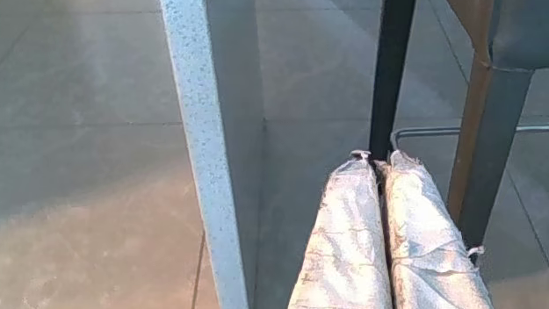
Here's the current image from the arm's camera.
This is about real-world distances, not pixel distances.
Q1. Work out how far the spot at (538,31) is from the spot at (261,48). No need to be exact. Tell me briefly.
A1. Roughly 50 in in a straight line.

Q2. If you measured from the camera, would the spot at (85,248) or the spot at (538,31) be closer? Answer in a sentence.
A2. It looks like the spot at (538,31) is nearer.

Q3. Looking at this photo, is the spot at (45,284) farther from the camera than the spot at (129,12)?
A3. no

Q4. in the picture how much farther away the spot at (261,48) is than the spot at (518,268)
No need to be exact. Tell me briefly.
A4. Around 27 in, I think.

